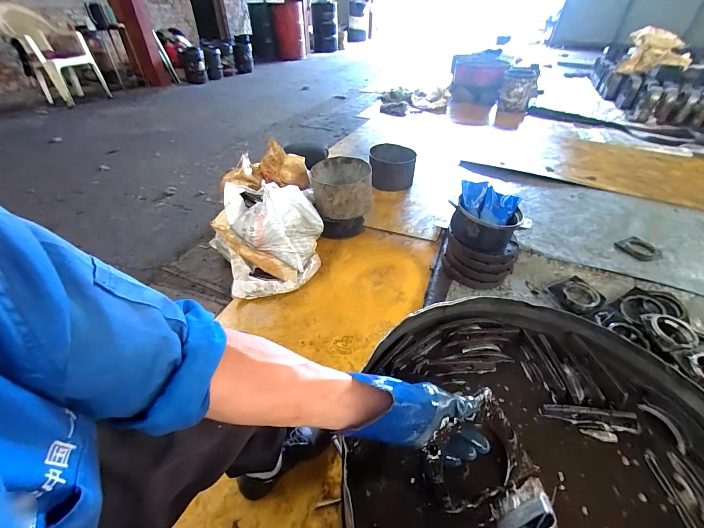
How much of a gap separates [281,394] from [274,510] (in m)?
0.550

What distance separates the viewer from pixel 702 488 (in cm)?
45.4

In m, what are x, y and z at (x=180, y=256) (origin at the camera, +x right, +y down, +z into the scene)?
(-0.737, -0.034, 1.360)

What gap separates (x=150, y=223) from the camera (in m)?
1.538

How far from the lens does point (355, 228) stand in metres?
1.587

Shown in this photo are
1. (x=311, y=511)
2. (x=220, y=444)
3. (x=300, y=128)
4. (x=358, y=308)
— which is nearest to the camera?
(x=220, y=444)

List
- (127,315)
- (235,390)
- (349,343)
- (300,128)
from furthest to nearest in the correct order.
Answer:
(300,128) > (349,343) > (235,390) > (127,315)

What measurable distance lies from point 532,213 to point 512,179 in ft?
1.110

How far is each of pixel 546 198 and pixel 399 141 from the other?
1118 millimetres

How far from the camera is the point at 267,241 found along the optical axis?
1.240m

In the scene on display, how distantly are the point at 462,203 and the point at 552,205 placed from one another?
889 millimetres

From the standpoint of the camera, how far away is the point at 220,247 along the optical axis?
51.23 inches

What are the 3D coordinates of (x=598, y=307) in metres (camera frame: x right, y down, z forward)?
(0.865, 0.151, 1.108)

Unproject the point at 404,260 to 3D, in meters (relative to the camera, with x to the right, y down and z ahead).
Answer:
(0.231, -0.018, 1.382)

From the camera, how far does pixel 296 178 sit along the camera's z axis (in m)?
1.485

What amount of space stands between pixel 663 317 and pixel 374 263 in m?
0.997

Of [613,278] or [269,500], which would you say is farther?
[613,278]

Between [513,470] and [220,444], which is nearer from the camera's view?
[220,444]

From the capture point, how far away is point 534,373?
0.587 metres

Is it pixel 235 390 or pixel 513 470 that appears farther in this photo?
pixel 513 470

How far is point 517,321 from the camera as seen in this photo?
0.666 metres

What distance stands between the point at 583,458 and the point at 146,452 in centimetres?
60.6

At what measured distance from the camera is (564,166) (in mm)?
2065
